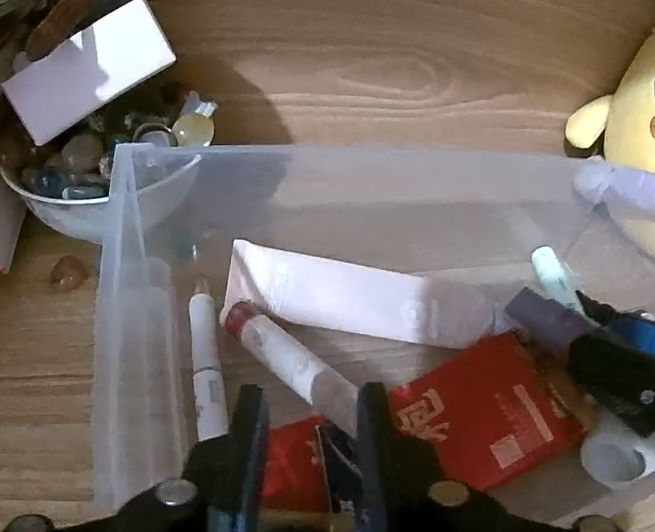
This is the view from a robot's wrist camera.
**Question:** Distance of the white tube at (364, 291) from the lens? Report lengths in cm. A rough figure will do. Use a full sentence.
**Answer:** Seen from the camera, the white tube at (364, 291) lies at a depth of 21 centimeters.

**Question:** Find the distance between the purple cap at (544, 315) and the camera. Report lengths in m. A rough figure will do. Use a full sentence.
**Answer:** The estimated depth of the purple cap at (544, 315) from the camera is 0.19 meters.

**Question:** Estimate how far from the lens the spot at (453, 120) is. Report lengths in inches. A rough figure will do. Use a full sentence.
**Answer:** The distance from the camera to the spot at (453, 120) is 13 inches.

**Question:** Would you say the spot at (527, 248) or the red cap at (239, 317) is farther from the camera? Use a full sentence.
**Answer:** Looking at the spot at (527, 248) and the red cap at (239, 317), the one further back is the spot at (527, 248).

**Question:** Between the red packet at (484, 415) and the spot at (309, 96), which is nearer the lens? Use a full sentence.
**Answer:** Between the red packet at (484, 415) and the spot at (309, 96), the nearer to the camera turns out to be the red packet at (484, 415).

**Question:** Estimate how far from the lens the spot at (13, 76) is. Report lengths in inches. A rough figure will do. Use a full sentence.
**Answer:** In this image, the depth of the spot at (13, 76) is roughly 6 inches.

